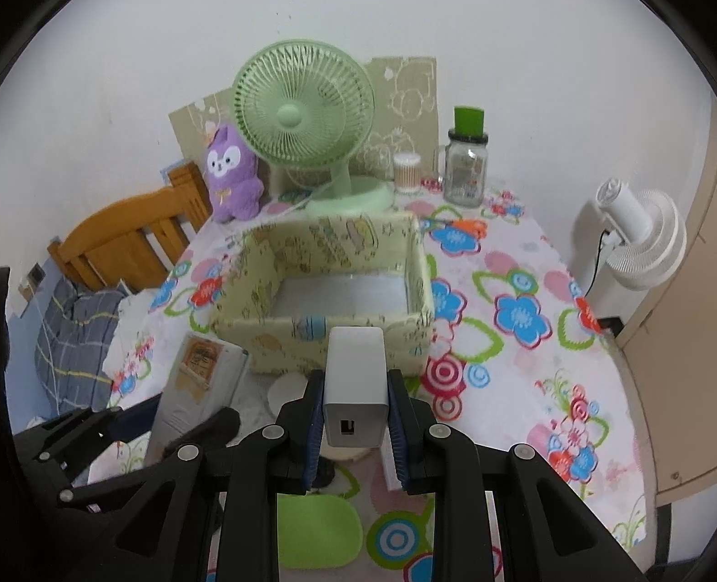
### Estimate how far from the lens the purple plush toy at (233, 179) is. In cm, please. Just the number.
49.8

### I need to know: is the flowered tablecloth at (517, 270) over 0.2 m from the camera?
Yep.

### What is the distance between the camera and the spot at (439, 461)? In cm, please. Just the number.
6.5

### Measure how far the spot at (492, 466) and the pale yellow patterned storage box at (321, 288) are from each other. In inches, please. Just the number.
12.5

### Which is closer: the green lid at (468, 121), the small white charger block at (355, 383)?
small white charger block

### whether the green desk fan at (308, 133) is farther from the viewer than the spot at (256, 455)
Yep.

